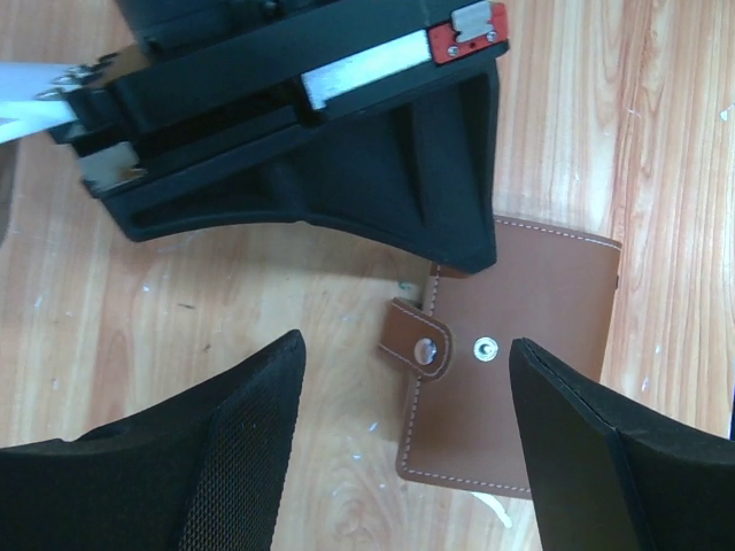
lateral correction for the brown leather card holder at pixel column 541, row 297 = Right
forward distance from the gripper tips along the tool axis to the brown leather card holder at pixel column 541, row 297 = 3.6 centimetres
